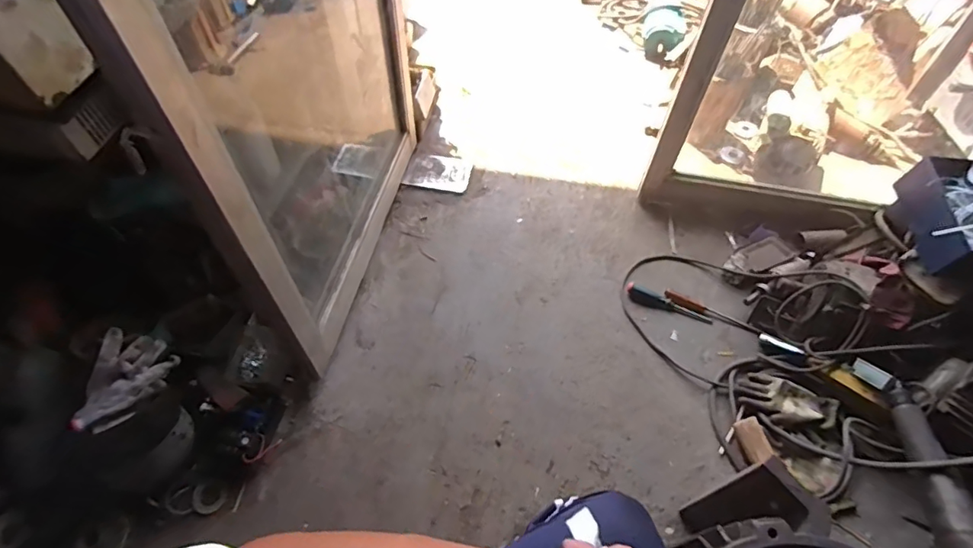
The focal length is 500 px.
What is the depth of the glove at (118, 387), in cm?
89.6
